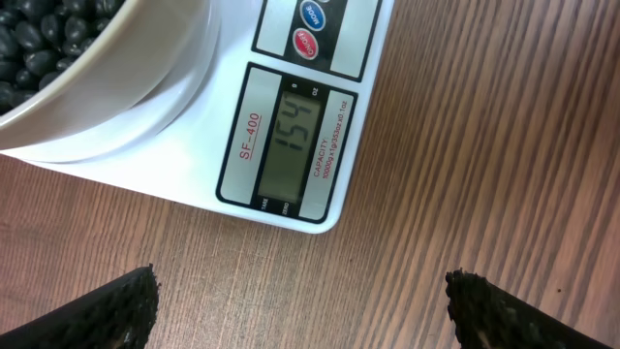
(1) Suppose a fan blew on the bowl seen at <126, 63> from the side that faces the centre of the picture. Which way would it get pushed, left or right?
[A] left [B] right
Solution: A
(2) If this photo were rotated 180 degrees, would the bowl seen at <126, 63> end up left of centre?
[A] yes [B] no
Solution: B
